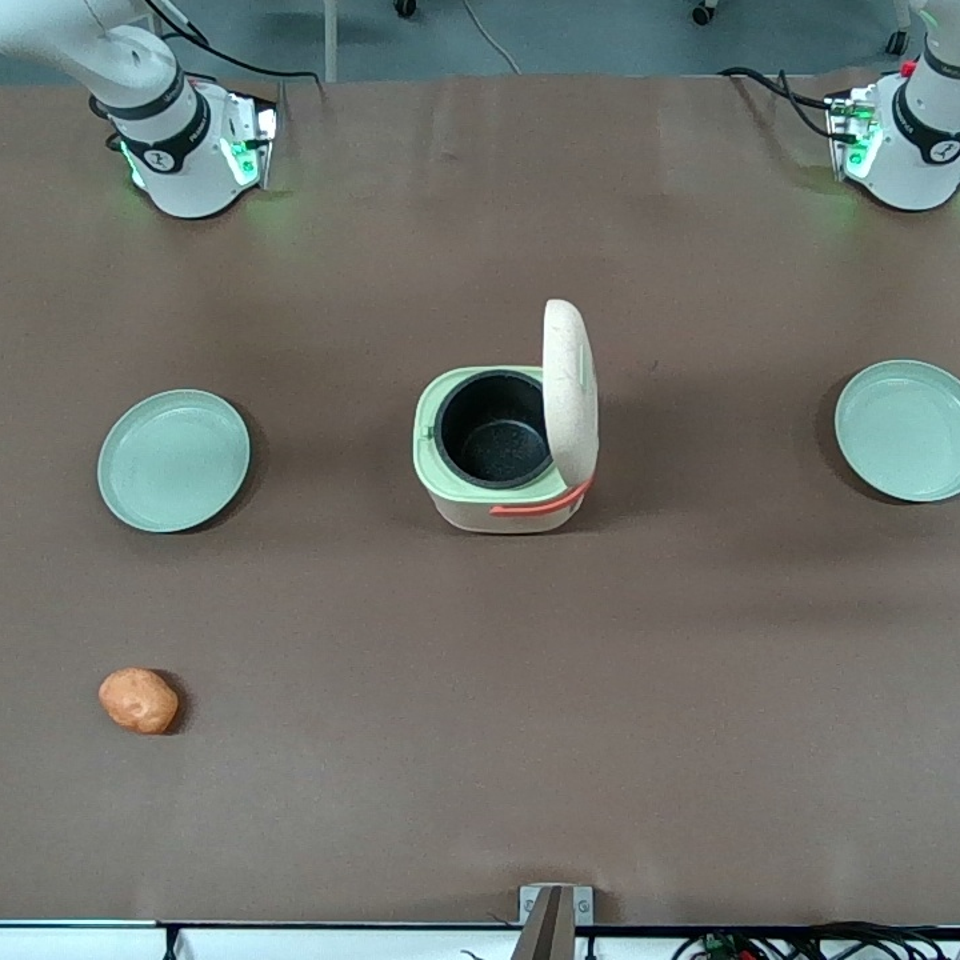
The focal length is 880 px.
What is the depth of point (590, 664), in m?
1.059
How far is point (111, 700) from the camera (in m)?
0.990
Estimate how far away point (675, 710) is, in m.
1.035
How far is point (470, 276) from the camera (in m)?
1.250
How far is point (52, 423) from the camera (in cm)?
118.7
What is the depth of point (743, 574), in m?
1.092
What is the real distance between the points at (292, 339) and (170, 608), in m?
0.396
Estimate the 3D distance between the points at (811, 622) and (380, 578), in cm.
53.4
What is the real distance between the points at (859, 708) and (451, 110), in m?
1.028
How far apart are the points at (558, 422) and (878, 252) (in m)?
0.704
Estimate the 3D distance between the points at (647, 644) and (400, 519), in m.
0.349
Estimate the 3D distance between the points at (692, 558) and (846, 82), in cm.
80.0
